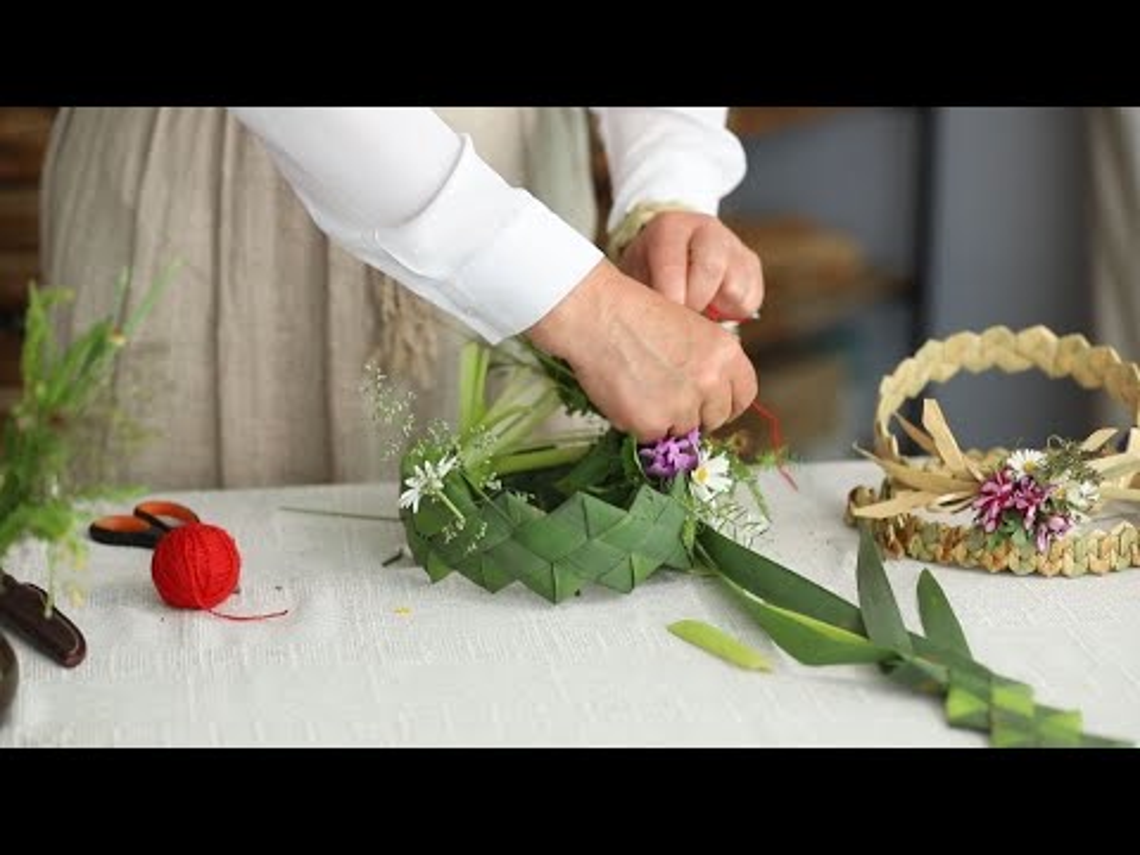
farther one between the red yarn ball and the beige linen apron	the beige linen apron
